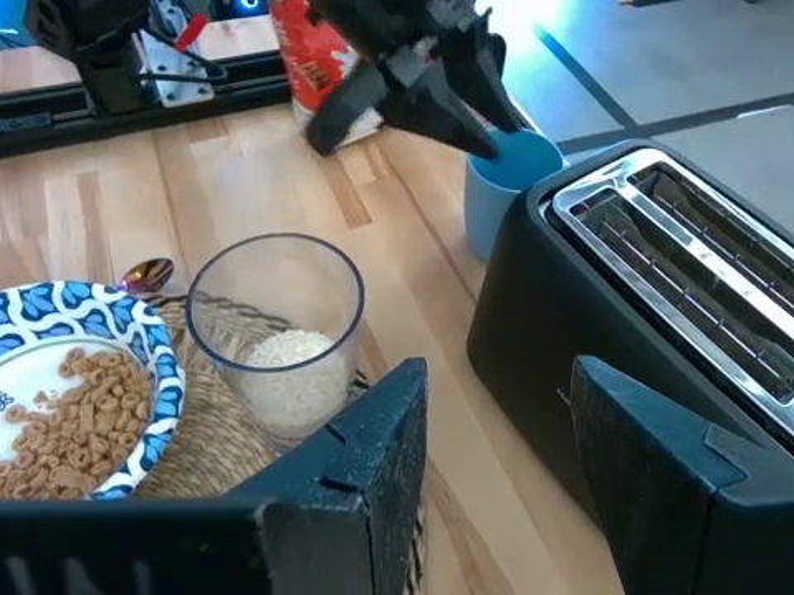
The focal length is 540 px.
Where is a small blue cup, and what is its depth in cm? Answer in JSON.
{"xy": [531, 159], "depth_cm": 45.2}
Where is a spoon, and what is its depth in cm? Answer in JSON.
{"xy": [144, 280], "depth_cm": 41.9}
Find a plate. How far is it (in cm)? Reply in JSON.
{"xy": [5, 337], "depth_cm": 36.7}
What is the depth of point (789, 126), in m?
2.195
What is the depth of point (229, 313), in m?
0.293
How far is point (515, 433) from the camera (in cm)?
40.4
